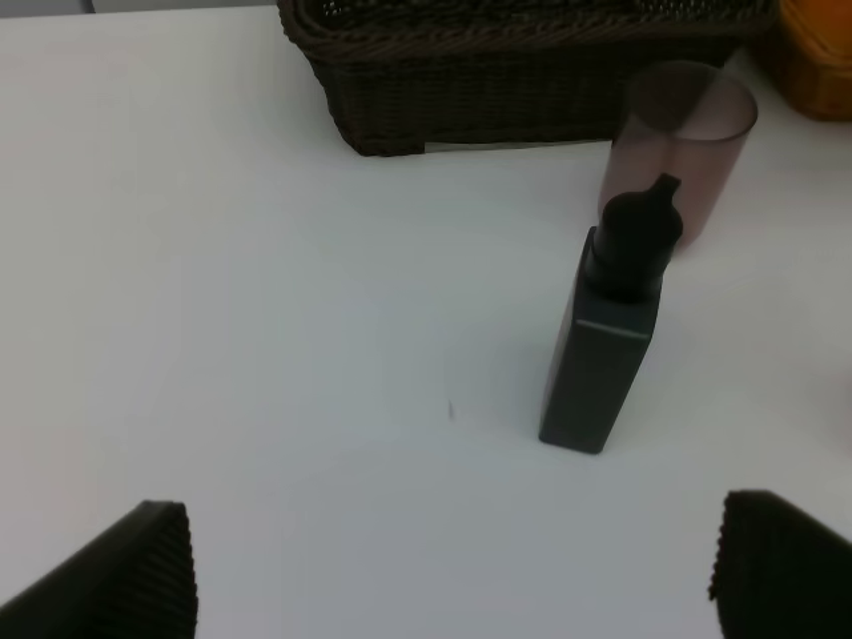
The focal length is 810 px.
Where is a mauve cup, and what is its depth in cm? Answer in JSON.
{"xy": [679, 147], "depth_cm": 42.2}
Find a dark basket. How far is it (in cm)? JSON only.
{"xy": [531, 79], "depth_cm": 48.3}
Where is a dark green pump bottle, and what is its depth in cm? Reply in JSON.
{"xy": [607, 346], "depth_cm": 33.3}
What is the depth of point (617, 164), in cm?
46.5
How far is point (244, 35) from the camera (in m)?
0.61
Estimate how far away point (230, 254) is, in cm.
47.8
